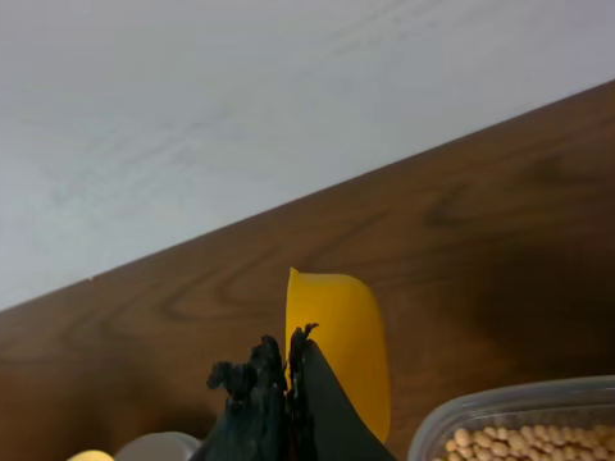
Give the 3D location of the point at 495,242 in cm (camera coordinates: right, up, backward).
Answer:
(15.3, -1.0, -35.3)

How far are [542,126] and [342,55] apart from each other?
200mm

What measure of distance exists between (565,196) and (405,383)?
198mm

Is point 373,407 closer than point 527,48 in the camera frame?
Yes

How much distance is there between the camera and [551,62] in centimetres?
38.6

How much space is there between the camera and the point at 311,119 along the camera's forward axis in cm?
42.5

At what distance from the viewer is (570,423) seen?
0.700 ft

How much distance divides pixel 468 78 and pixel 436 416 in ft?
0.999

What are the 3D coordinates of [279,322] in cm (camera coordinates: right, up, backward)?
(-2.8, -8.9, -40.6)

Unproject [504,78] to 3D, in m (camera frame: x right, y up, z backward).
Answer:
(0.180, 0.140, -0.395)

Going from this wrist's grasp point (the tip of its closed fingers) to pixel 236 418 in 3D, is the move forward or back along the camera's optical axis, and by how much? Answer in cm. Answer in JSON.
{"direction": "back", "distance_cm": 2.8}

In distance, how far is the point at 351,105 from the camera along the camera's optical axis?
1.356ft

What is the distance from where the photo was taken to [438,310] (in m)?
0.339

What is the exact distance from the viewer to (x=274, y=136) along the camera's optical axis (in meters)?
0.440

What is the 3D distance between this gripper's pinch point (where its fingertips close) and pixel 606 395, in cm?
18.3

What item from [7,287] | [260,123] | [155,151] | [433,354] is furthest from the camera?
[7,287]

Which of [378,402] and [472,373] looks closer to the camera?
[378,402]

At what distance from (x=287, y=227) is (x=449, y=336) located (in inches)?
8.89

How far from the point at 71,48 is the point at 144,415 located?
14.56 inches

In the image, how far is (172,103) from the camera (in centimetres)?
41.0

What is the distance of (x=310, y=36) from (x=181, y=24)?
114 millimetres

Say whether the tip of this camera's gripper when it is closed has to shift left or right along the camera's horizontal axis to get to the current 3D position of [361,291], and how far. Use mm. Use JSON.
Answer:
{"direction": "right", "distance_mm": 25}

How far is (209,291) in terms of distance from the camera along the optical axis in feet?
1.597

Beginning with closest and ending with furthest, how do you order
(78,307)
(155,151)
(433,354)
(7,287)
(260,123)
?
(433,354) → (260,123) → (155,151) → (78,307) → (7,287)

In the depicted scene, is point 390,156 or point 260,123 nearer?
point 260,123

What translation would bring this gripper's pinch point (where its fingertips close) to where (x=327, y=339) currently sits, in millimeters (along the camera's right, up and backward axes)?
(13, 3, -25)

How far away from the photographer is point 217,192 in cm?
50.2
